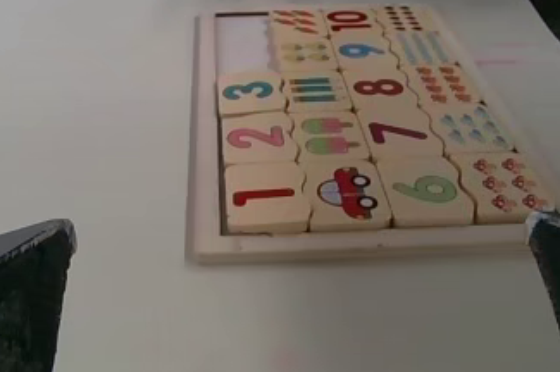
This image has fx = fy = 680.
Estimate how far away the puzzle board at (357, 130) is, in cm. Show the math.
True span ≈ 13.1 cm
Opposite edges: (192, 137), (514, 125)
Apparent span = √((514 − 192)² + (137 − 125)²) = 322 px
Depth = focal length × true span ÷ apparent span = 680 × 13.1 ÷ 322 = 27.7 cm
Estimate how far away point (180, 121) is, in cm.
28.3
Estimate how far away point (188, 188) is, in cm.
24.3
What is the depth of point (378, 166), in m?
0.25
